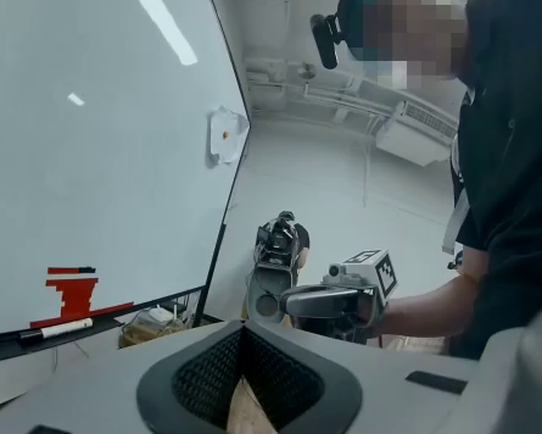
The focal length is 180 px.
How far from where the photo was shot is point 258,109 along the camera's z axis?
2.62m

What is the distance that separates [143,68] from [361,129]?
10.021ft

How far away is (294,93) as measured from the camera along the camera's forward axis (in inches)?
88.20

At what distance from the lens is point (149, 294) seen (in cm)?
41.7

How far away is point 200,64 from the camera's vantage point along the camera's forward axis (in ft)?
1.41

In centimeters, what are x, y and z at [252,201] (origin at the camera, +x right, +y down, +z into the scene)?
(-23.8, -20.3, 241.9)

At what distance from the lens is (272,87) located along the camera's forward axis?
2.17m

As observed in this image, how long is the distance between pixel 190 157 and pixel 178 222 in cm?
20.4

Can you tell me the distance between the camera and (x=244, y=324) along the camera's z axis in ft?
0.33

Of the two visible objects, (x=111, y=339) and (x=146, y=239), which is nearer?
(x=146, y=239)

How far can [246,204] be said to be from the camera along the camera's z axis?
2411mm

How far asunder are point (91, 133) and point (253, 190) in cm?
226.1

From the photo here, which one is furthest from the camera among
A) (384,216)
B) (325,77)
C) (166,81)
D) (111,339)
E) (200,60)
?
(384,216)

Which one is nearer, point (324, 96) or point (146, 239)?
point (146, 239)

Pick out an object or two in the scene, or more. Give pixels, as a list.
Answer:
- whiteboard marker (57, 332)

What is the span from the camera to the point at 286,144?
8.636 ft

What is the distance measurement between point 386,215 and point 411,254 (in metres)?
0.65

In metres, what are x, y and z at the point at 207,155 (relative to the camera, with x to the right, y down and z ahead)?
(-0.218, -0.221, 0.610)
